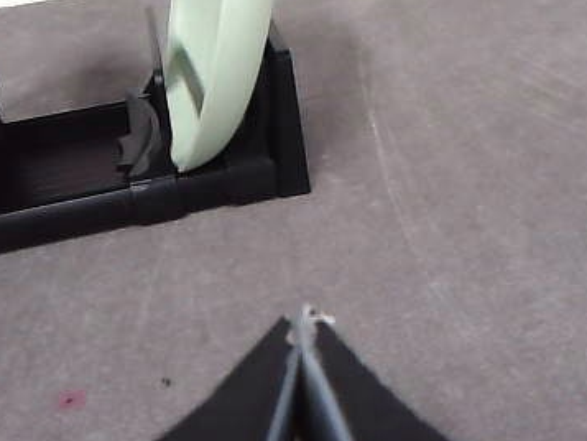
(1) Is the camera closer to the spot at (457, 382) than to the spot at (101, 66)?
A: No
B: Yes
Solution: B
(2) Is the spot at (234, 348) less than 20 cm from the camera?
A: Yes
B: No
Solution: B
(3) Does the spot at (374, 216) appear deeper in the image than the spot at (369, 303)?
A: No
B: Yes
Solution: B
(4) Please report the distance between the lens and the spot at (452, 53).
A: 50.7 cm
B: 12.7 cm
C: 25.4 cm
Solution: A
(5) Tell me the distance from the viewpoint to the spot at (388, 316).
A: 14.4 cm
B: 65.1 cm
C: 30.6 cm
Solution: C
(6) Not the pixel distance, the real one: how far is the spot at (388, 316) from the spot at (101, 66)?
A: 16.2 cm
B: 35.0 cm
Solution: B
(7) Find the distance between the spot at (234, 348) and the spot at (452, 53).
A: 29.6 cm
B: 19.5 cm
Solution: A
